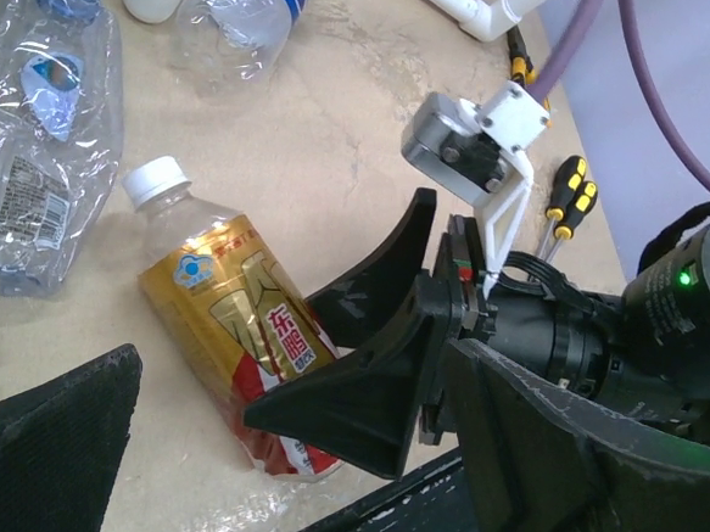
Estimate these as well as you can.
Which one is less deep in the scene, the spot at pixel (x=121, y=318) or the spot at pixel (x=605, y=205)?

the spot at pixel (x=121, y=318)

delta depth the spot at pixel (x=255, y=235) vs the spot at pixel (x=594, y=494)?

roughly 20.2 cm

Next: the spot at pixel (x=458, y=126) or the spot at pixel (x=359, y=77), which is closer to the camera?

the spot at pixel (x=458, y=126)

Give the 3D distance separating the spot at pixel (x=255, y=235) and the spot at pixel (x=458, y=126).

roughly 12.8 cm

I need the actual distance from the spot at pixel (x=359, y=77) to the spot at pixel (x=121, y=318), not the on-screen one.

roughly 29.5 cm

